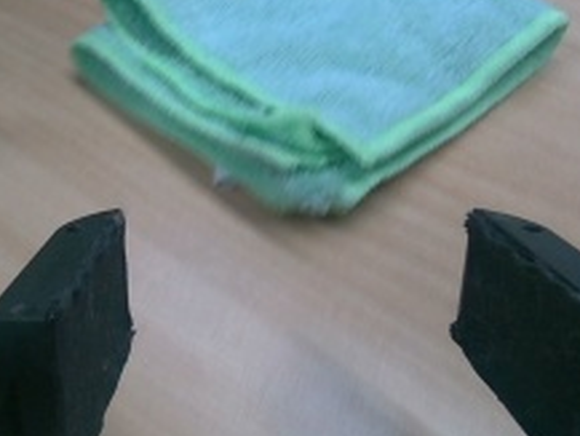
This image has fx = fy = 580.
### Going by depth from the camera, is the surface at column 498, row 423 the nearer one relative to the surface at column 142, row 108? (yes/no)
yes

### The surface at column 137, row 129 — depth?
19.9 cm

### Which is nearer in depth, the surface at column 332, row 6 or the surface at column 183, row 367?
the surface at column 183, row 367

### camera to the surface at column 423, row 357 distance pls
14.2 cm

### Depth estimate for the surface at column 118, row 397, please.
13.6 cm

